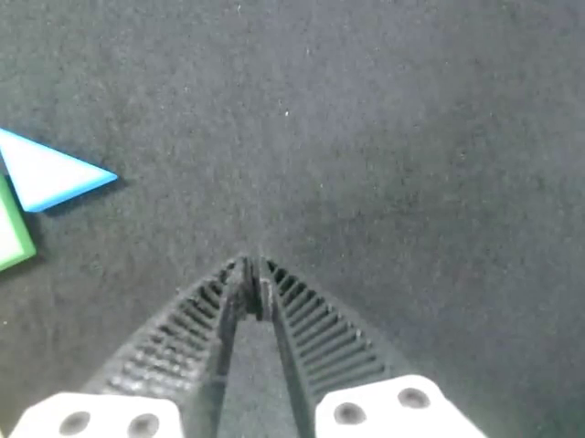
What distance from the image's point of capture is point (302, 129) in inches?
6.47

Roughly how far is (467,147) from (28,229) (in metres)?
0.174

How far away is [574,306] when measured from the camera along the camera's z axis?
155 mm

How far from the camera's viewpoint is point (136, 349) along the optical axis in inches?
3.46

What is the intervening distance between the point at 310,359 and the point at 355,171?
0.091 meters

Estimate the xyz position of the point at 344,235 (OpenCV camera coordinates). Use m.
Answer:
(0.022, 0.009, 0.160)

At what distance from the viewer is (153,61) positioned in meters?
0.168

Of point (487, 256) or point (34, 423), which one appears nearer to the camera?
point (34, 423)

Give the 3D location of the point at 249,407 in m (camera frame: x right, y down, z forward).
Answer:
(-0.014, 0.072, 0.154)

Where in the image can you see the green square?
[11, 238]

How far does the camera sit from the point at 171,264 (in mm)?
160

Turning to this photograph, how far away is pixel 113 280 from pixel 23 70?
9.4 cm

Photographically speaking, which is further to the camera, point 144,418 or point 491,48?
point 491,48

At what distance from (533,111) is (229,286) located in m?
0.137

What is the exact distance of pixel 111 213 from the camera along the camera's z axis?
0.532 feet

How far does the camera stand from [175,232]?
0.528 feet

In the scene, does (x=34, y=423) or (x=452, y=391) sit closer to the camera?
(x=34, y=423)

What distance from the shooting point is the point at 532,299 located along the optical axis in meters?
0.156
